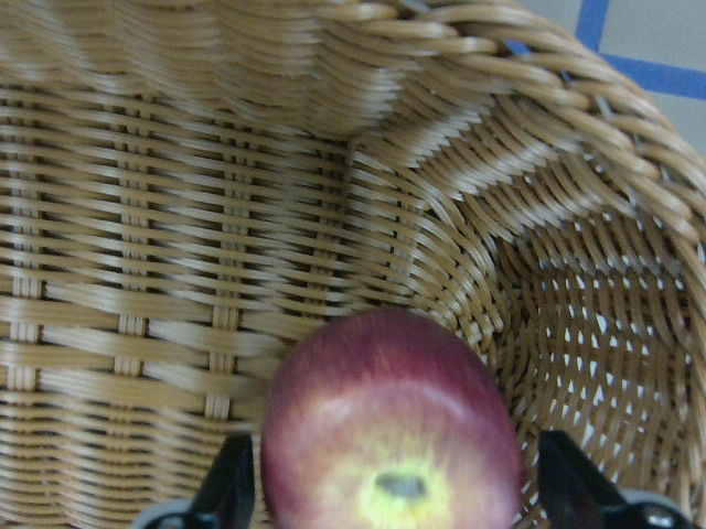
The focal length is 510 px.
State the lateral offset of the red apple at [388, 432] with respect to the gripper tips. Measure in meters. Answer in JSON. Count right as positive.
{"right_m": -0.003}
